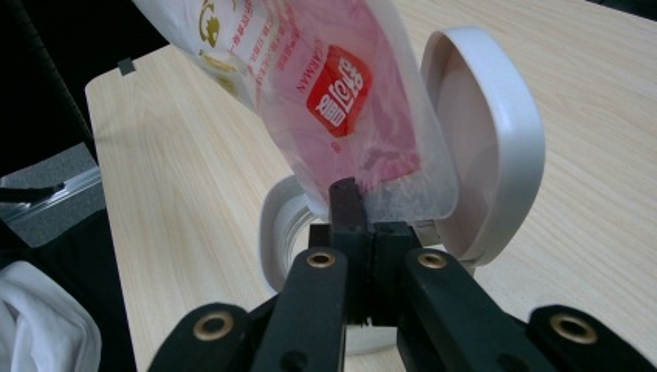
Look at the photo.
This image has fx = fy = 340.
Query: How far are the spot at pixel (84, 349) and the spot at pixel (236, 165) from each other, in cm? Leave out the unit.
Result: 21.7
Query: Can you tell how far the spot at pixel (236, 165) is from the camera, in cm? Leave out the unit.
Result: 34.3
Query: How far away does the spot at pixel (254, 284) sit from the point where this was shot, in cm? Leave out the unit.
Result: 26.1
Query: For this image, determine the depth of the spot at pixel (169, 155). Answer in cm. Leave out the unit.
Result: 37.0
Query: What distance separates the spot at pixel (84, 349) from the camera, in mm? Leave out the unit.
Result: 305
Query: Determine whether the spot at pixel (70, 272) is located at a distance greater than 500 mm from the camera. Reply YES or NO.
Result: NO
